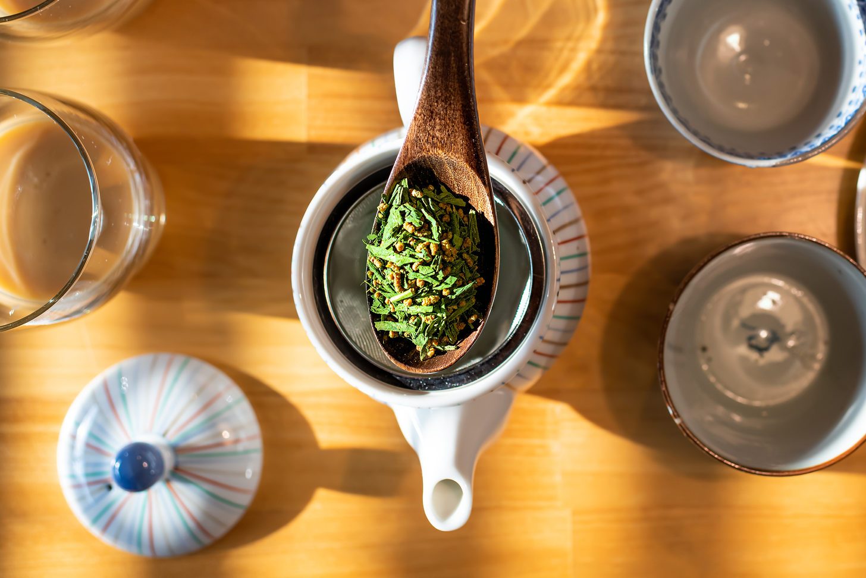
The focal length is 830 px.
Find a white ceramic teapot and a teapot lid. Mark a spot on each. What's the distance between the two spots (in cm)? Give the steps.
White ceramic teapot: at (510, 322), depth ≈ 26.9 cm
Teapot lid: at (159, 455), depth ≈ 30.1 cm
Difference across the image ≈ 13.3 cm
Depth difference = 30.1 - 26.9 = 3.2 cm
Distance = sqrt(difference across the image^2 + depth difference^2) = sqrt(13.3^2 + 3.2^2) = 13.7 cm
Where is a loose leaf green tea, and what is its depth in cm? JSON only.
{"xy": [423, 267], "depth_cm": 25.3}
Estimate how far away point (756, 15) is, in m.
0.326
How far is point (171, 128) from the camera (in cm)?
32.6
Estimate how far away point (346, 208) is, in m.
0.270
